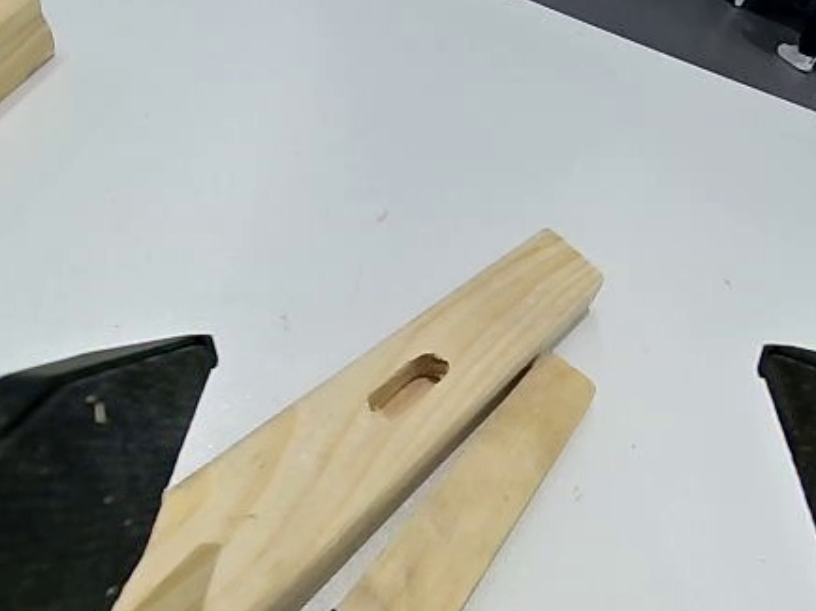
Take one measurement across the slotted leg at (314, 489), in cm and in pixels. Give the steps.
Real size ≈ 4.2 cm
Endpoints: (253, 431), (366, 540)
Size in pixels = √((366 - 253)² + (540 - 431)²) = 157 px
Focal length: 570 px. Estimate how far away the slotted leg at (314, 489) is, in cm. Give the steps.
Distance = focal length · real size / size in pixels = 570 · 4.2 / 157 = 15.2 cm
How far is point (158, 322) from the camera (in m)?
0.182
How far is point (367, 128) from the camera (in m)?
0.288
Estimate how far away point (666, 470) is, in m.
0.215
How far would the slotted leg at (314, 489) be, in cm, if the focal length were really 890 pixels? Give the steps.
Distance = focal length · real size / size in pixels = 890 · 4.2 / 157 = 23.8 cm
